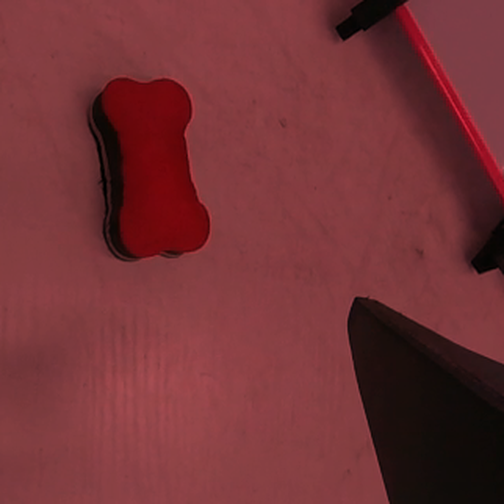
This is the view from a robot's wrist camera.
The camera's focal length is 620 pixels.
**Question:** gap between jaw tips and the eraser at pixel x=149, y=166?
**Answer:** About 10.3cm

